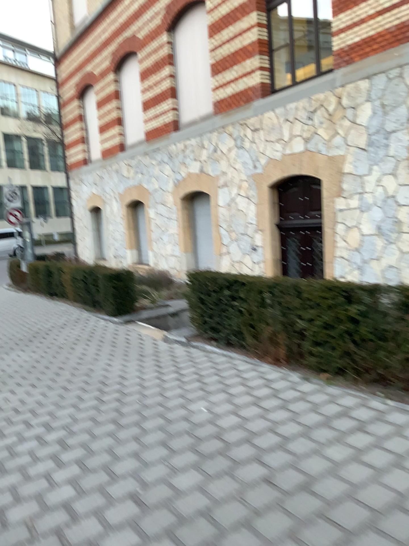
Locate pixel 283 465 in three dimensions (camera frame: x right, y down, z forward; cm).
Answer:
(45, 111, 254)

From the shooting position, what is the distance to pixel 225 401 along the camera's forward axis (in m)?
3.54

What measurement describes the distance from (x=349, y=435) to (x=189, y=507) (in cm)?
112

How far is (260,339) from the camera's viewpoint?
4.55m

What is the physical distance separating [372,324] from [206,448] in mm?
1623

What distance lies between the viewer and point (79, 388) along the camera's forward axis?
4.42 metres

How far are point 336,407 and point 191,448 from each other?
3.54 feet

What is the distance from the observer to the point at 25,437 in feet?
11.0

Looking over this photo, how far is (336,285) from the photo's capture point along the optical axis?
3795 millimetres

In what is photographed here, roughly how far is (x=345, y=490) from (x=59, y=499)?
152 centimetres

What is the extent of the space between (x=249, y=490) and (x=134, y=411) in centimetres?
143

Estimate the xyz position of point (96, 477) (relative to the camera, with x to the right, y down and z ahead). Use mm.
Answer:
(-629, 1229, 2641)

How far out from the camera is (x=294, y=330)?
13.7 feet

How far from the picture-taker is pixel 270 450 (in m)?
2.72

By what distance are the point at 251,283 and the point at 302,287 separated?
2.33 ft

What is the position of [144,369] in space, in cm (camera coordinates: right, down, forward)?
(-60, 104, 463)

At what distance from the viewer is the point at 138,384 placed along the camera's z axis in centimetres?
421

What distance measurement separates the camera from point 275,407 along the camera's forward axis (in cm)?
333
